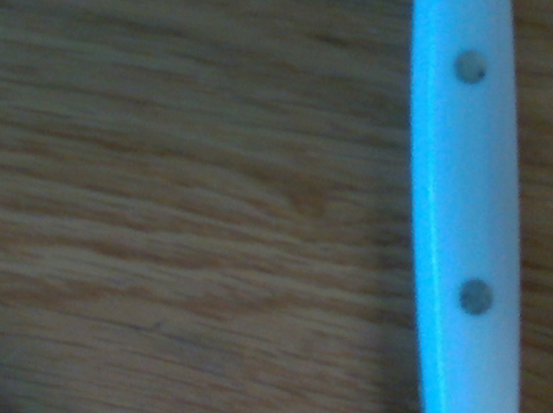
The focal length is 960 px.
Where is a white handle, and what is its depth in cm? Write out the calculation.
Location: (466, 195)
Endpoints: (413, 209), (519, 208)
Apparent size = sqrt((519 - 413)**2 + (209 - 208)**2) = 106 px
True size ~ 1.5 cm
Distance from the camera = focal length * true size / apparent size = 960 * 1.5 / 106 = 13.6 cm
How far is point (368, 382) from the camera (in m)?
0.153
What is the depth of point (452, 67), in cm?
14.6
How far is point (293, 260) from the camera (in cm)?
15.6
